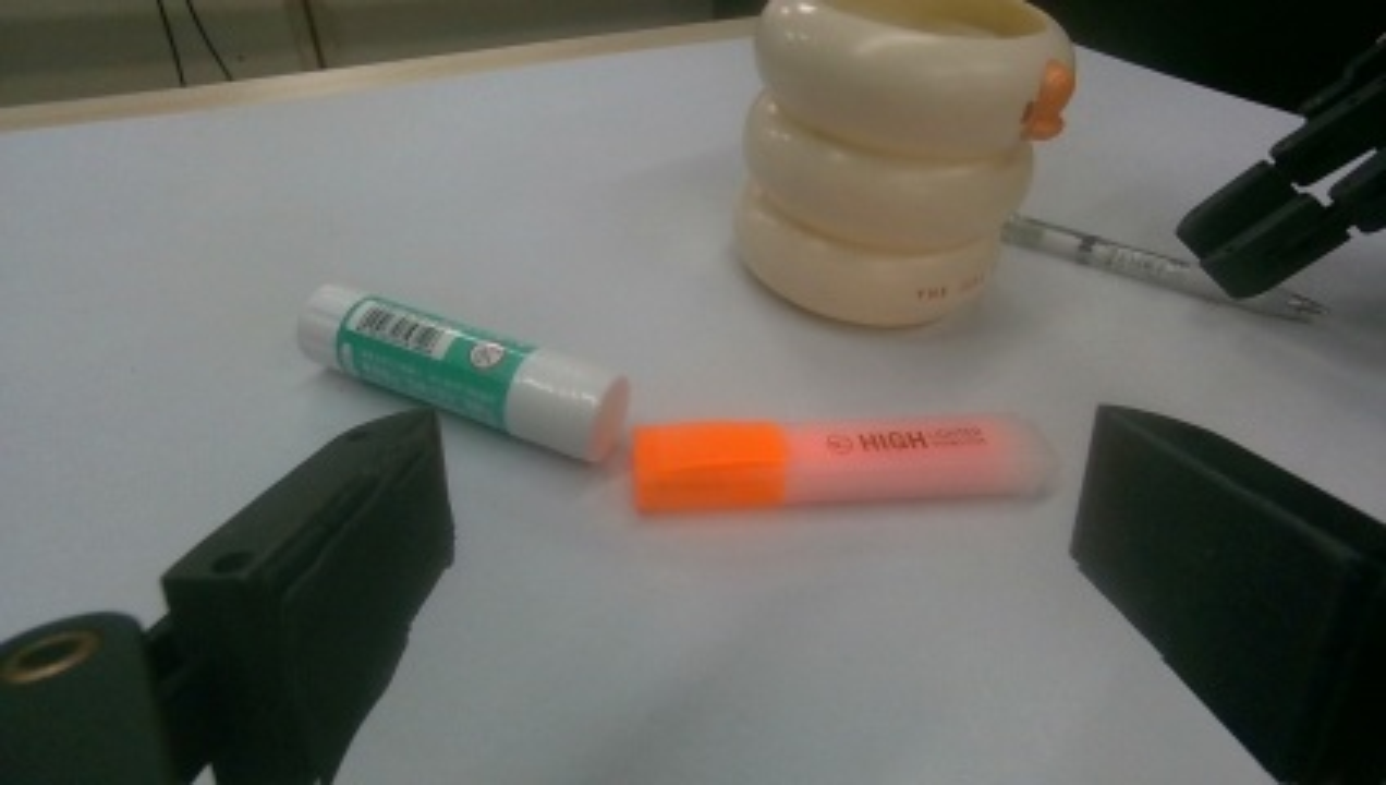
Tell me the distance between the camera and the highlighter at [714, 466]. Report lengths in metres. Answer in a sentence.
Its depth is about 0.183m.
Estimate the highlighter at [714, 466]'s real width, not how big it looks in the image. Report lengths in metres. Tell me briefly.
Approximately 0.021m.
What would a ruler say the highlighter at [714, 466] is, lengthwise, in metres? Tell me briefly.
Roughly 0.119m at its longest.
